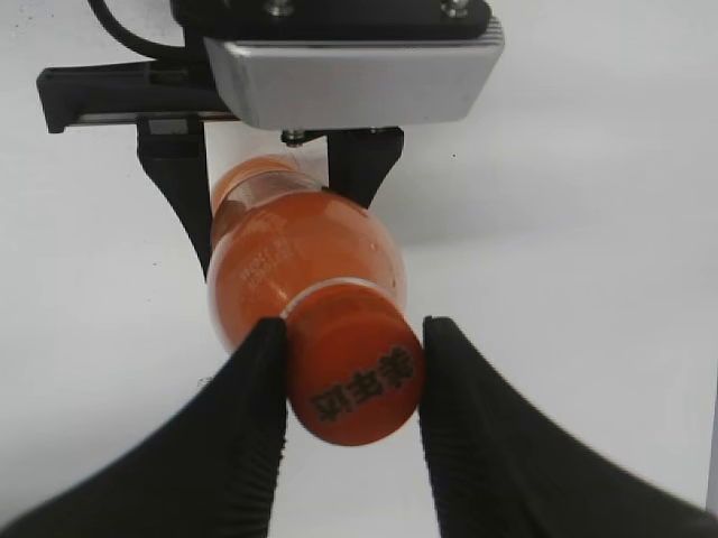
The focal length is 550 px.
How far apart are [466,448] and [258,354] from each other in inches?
1.56

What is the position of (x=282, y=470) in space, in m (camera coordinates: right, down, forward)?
(-0.054, 0.152, 0.378)

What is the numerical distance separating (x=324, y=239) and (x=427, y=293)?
0.239m

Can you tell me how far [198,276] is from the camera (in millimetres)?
338

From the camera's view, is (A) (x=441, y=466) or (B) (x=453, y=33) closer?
(A) (x=441, y=466)

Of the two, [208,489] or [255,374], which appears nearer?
[208,489]

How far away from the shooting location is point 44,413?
0.334 m

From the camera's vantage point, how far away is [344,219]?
0.521 ft

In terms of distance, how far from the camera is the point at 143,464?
0.070m

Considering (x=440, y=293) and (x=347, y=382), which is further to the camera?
(x=440, y=293)

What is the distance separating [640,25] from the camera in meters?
0.372

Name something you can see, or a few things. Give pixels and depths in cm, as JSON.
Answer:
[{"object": "cap", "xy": [356, 378], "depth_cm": 11.0}]

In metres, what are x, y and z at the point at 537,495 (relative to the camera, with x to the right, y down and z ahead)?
(0.020, 0.028, 0.062)

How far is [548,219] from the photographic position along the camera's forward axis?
0.386 meters

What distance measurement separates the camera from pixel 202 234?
0.714 ft

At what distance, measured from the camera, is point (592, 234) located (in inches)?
15.63

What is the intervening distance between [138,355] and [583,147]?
0.323m

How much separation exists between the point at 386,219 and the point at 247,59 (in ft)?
0.785
